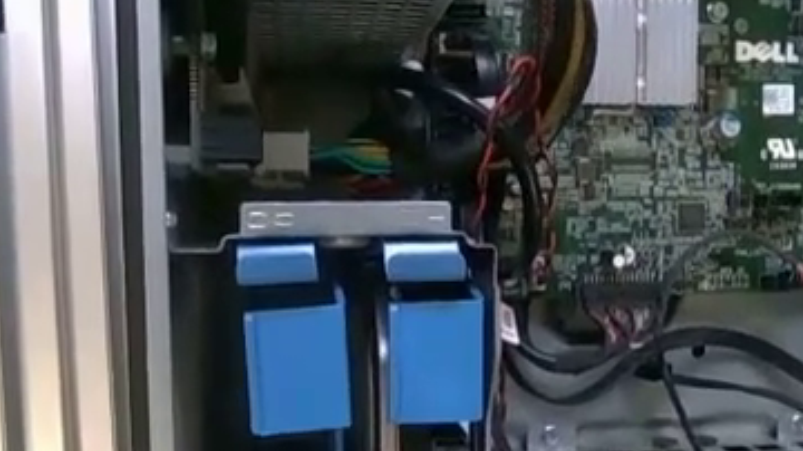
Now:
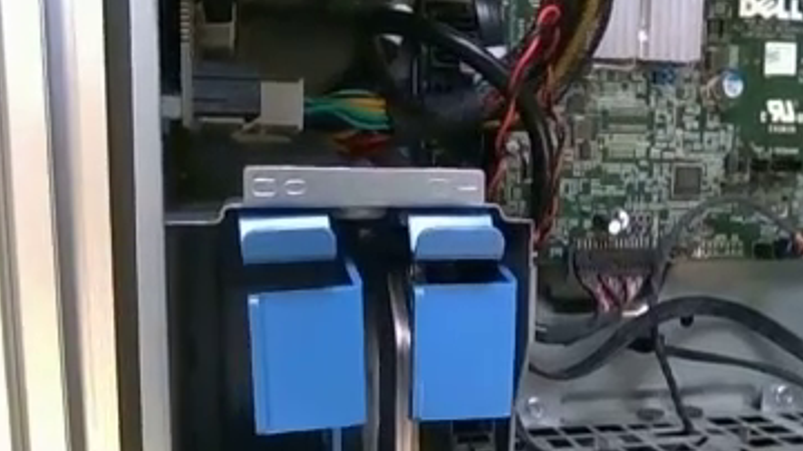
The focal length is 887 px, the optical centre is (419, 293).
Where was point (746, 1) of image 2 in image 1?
[742, 46]
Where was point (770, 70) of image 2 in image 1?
[769, 110]
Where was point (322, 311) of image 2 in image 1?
[309, 326]
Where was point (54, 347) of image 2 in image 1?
[104, 378]
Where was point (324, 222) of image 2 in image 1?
[309, 249]
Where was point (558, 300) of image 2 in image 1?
[571, 332]
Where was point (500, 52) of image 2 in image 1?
[490, 101]
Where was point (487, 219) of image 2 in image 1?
[454, 245]
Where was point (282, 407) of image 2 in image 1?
[274, 412]
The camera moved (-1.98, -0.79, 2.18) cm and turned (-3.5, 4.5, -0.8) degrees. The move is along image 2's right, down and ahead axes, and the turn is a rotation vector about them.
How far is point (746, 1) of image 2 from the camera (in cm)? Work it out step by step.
Same point in image 1: (742, 46)
Lens distortion: small
With the camera's turn undone = (742, 46) rotated by (3.5, -4.5, 0.8) degrees = (674, -2)
Parallax in x = 674 - 746 = -72 px
Pixels from centre = 674 - 419 = 255 px
Depth = (focal length * move right - pixels from centre * move ahead) / parallax = (887 * (-1.98) - 255 * 2.18) / (-72) = (-1756.26 - 555.9) / (-72) = -2312.16 / (-72) = 32.1 cm
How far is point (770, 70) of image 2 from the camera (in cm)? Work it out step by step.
Same point in image 1: (769, 110)
Lens distortion: small
With the camera's turn undone = (769, 110) rotated by (3.5, -4.5, 0.8) degrees = (698, 63)
Parallax in x = 698 - 770 = -72 px
Pixels from centre = 698 - 419 = 279 px
Depth = (focal length * move right - pixels from centre * move ahead) / parallax = (887 * (-1.98) - 279 * 2.18) / (-72) = (-1756.26 - 608.22) / (-72) = -2364.48 / (-72) = 32.8 cm
